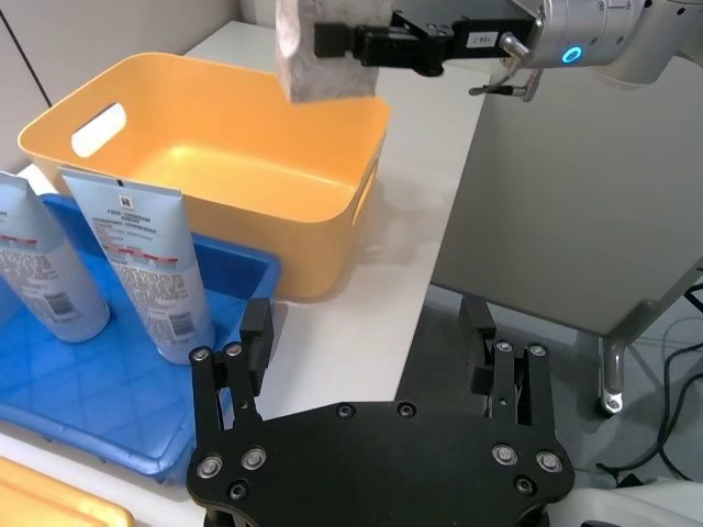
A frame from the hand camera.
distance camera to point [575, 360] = 123.5 centimetres.
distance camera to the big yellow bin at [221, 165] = 53.2 centimetres.
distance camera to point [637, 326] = 110.3 centimetres.
